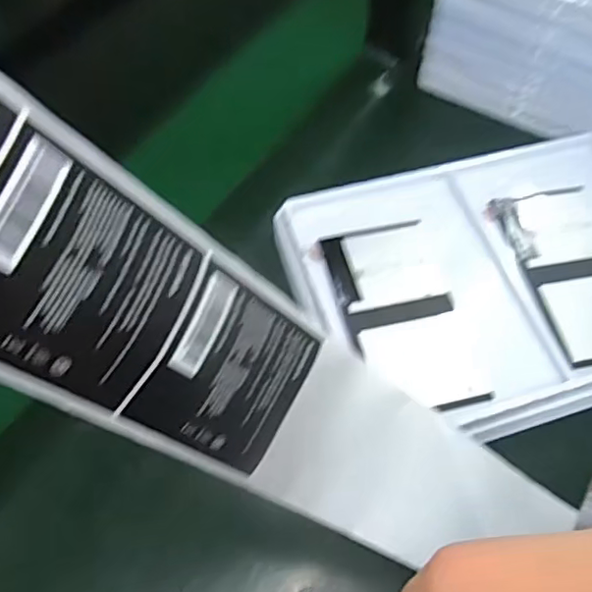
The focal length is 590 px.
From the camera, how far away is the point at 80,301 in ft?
0.719

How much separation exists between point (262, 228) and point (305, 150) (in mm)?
102

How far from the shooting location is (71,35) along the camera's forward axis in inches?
28.50

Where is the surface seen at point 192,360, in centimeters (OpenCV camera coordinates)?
(-4.3, 2.9, 25.3)

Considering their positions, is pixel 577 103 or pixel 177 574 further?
pixel 577 103

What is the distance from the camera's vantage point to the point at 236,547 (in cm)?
42.1

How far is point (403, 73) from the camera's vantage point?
668mm

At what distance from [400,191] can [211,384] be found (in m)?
0.336

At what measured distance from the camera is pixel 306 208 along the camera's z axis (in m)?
0.523

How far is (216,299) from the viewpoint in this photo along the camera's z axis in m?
0.260

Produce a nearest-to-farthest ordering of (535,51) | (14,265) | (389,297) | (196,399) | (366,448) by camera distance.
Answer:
(14,265) → (196,399) → (366,448) → (389,297) → (535,51)

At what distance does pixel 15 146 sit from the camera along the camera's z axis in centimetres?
20.7

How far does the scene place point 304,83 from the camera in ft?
2.245

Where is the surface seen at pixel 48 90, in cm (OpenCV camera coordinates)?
(-25.2, -20.6, 66.5)

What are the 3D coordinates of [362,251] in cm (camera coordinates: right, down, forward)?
(5.7, -3.5, 50.3)

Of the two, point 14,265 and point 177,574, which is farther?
point 177,574

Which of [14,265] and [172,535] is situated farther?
[172,535]

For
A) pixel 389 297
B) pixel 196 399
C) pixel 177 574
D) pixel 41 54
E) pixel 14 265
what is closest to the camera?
pixel 14 265

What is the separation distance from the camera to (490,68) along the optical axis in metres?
0.624

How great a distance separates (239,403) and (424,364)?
0.212 metres

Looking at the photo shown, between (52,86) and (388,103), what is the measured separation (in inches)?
13.88

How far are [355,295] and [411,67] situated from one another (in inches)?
12.46

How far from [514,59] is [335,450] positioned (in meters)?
0.471
